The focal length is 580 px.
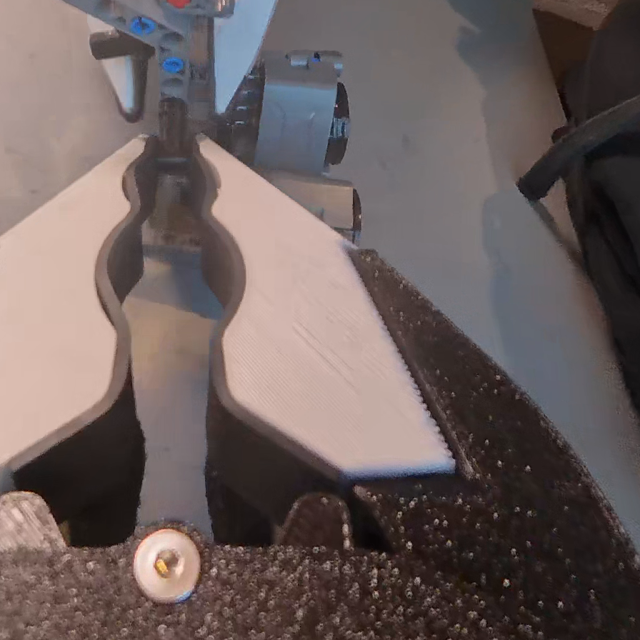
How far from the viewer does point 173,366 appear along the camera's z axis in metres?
0.180

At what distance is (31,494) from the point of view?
60mm

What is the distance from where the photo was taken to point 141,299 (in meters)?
0.181

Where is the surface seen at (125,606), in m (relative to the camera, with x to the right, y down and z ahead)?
(-0.018, 0.024, 0.053)

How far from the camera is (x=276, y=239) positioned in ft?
0.327

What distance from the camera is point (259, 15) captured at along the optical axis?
0.458ft

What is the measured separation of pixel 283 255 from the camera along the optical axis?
0.317 ft

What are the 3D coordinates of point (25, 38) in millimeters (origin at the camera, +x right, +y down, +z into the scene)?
(-114, -108, 189)

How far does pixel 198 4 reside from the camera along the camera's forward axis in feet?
0.348

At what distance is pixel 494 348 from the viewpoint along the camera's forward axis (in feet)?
0.816

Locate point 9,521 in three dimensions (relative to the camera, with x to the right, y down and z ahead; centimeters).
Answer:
(-3.2, 2.0, 5.8)

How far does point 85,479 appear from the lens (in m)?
0.070
